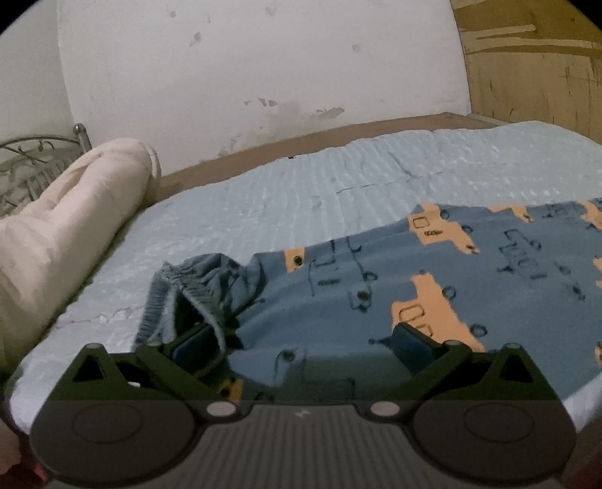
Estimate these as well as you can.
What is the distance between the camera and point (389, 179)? I'd estimate 399 mm.
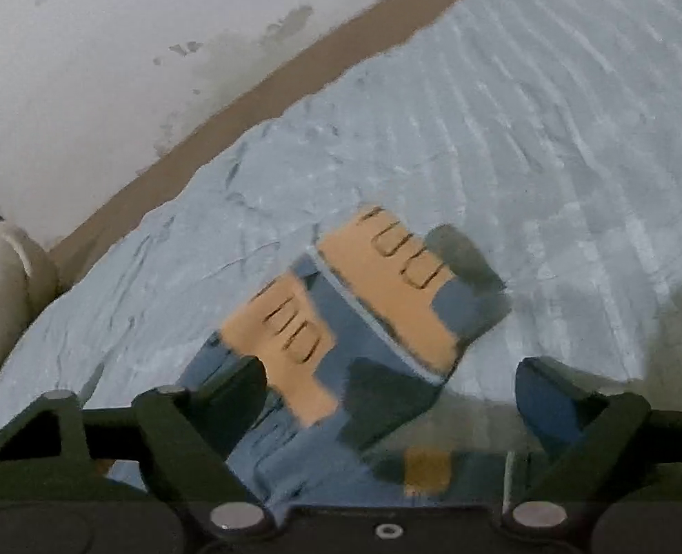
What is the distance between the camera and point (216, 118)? I'd estimate 1286 mm.
